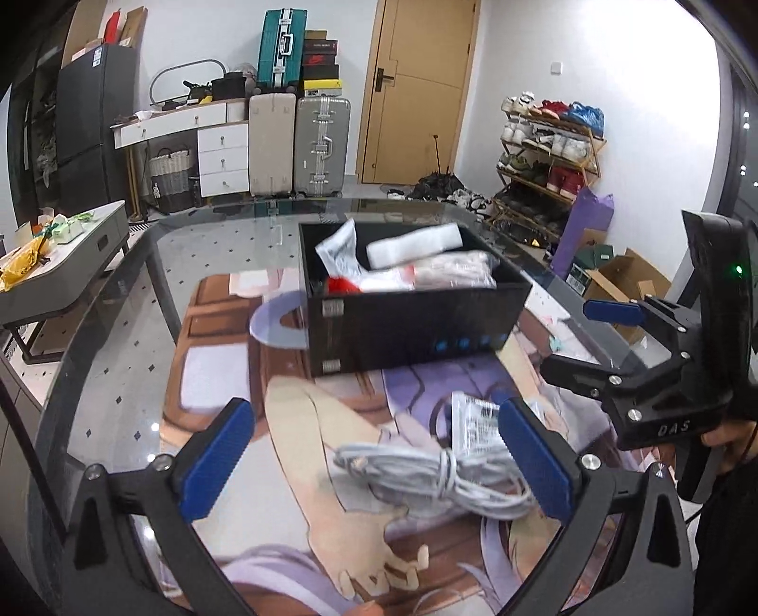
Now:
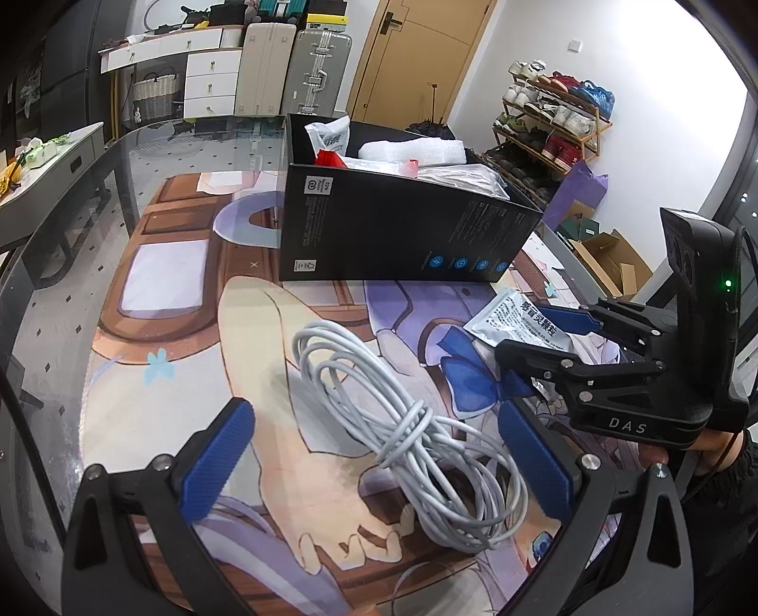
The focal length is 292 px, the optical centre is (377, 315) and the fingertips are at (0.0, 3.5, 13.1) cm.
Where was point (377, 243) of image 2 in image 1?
[388, 341]
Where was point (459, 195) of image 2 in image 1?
[452, 292]
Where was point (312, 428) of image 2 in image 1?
[346, 494]
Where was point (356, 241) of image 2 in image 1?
[371, 343]
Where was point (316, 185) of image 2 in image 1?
[331, 307]
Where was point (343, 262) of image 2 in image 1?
[362, 359]
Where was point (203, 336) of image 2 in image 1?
[255, 427]
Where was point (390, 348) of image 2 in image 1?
[406, 426]
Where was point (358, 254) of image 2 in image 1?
[374, 351]
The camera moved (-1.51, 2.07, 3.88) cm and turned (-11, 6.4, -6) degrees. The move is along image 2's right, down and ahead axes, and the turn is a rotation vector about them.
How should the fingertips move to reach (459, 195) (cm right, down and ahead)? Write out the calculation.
In image 1: (452, 292)
Lens distortion: too large to triangulate
Depth by eye: about 15.3 cm
Right of the camera: about 4.7 cm
Down from the camera: about -6.9 cm
From the fingertips = (right, down, depth) - fingertips = (4.7, -6.9, 15.3) - (0.0, 3.5, 13.1) = (4.7, -10.4, 2.2) cm
Between the fingers? no
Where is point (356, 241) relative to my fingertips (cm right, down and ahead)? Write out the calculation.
In image 1: (371, 343)
Lens distortion: small
With the camera's turn undone = (371, 343) rotated by (11, -6.4, 6) degrees = (338, 284)
Disparity in y = 284 - 241 = 43 px
Pixels from centre = 284 - 315 = -31 px
Depth = (focal length * move down - pixels from centre * move ahead) / disparity = (292 * 2.07 - (-31) * 3.88) / 43 = (604.44 - (-120.28)) / 43 = 724.72 / 43 = 16.9 cm
Right of the camera = (x - centre x) * depth / focal length = (356 - 377) * 16.9 / 292 = -1.2 cm
Down from the camera = (y - centre y) * depth / focal length = (241 - 315) * 16.9 / 292 = -4.3 cm
From the fingertips = (right, down, depth) - fingertips = (-1.2, -4.3, 16.9) - (0.0, 3.5, 13.1) = (-1.2, -7.8, 3.8) cm
Between the fingers? no
